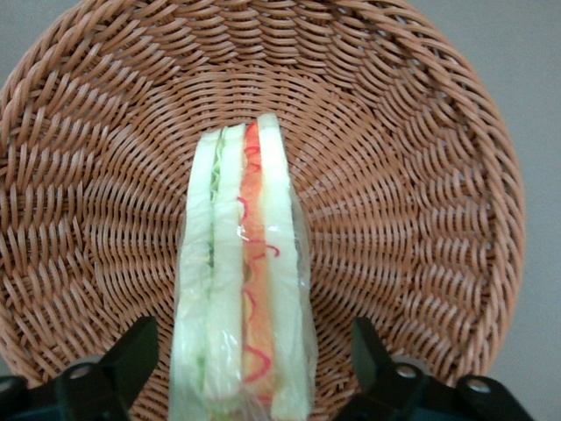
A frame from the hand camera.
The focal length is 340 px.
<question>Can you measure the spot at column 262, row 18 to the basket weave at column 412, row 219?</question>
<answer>Approx. 14.6 centimeters.</answer>
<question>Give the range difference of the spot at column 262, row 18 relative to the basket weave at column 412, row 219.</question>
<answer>Approx. -3.2 centimeters.</answer>
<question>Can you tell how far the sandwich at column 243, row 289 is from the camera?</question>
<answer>Approx. 12.5 centimeters.</answer>
